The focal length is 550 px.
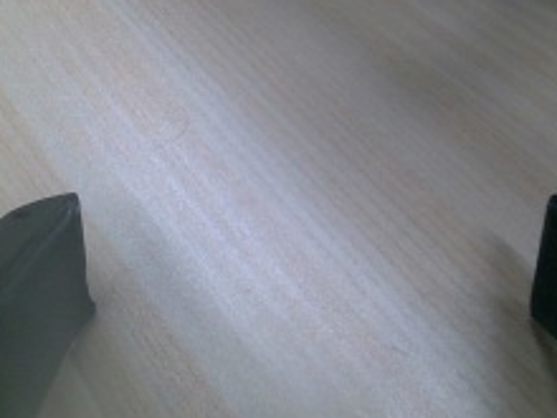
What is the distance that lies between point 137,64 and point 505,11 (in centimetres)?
9.1

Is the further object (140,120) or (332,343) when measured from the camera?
(140,120)

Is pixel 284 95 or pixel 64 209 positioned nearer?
pixel 64 209

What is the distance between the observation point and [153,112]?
4.77 inches

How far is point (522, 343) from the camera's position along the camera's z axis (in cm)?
10.0

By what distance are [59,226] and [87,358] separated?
0.100 feet

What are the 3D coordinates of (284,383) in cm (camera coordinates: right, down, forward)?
(0.1, 3.0, 9.6)

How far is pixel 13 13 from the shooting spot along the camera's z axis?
134mm

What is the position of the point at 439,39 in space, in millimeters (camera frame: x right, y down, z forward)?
(39, -41, 132)

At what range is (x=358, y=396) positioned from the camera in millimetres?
95

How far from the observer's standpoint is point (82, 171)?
0.114 m

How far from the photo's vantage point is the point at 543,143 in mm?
119

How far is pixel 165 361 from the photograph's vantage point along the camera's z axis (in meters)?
0.097

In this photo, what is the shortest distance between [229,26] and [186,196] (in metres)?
0.048

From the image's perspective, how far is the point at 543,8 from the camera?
0.449ft

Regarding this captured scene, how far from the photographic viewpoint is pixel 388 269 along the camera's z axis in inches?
4.17

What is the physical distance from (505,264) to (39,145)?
9.9 centimetres

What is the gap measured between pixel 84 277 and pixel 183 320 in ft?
0.064

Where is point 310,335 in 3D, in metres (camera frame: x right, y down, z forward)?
(0.006, 0.023, 0.100)

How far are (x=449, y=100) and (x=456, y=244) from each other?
35 mm
